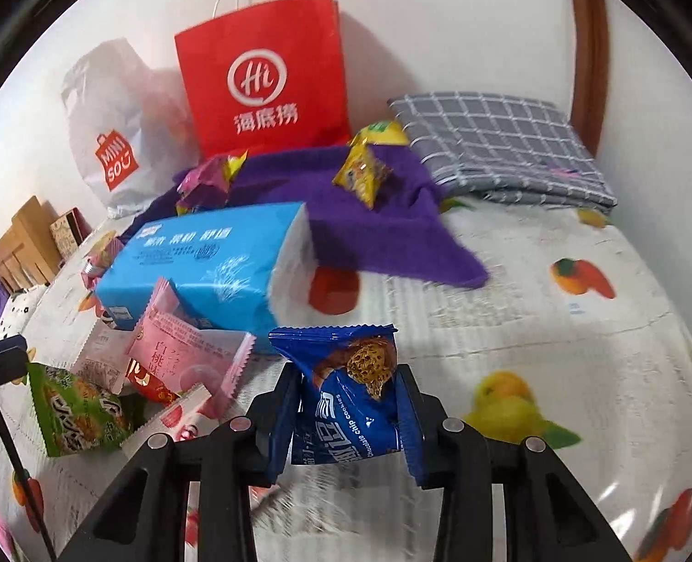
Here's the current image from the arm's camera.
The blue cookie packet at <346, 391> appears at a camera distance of 0.098 m.
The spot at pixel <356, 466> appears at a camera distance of 0.113 m.
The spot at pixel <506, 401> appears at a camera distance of 0.127 m.
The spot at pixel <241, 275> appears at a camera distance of 0.135 m.
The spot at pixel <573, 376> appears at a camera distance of 0.129 m.
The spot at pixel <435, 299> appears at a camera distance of 0.189 m.
